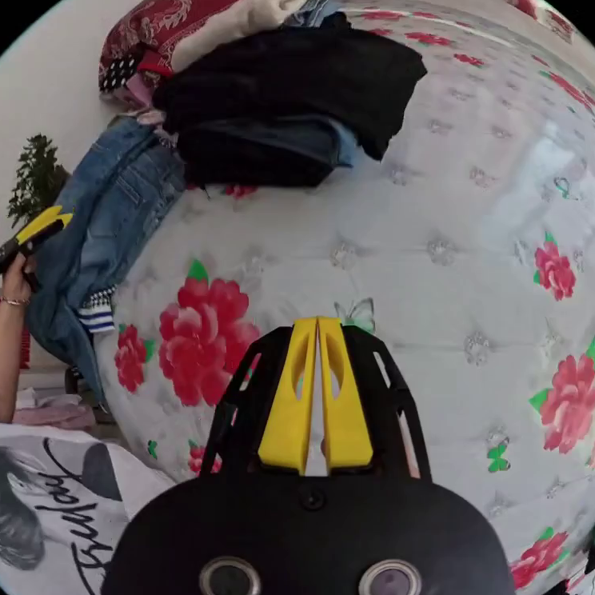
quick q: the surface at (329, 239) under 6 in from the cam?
no
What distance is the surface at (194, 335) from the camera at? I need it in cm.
~32.4 cm
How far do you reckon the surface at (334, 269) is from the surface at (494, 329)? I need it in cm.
~20.7 cm
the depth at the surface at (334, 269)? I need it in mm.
~279 mm
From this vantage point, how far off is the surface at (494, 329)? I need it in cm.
~19.3 cm
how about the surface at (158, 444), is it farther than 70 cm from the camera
no
